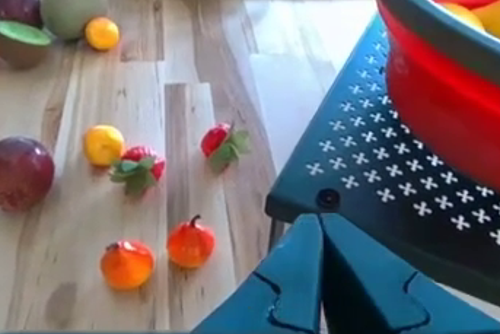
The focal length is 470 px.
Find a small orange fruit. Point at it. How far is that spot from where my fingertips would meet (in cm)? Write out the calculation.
Where the fingertips would meet: at (326, 228), depth ≈ 10.9 cm
Small orange fruit: at (127, 263), depth ≈ 28.9 cm
Ahead = object depth − fingertip depth = 28.9 − 10.9 = 18.0 cm
Right of the fingertips ≈ -10.5 cm
Down from the fingertips ≈ 5.2 cm
Distance = √(ahead² + right² + down²) = √(18.0² + (-10.5)² + 5.2²) = 21.5 cm
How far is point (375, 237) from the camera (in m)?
0.185
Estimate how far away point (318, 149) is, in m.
0.214
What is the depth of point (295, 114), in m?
0.442
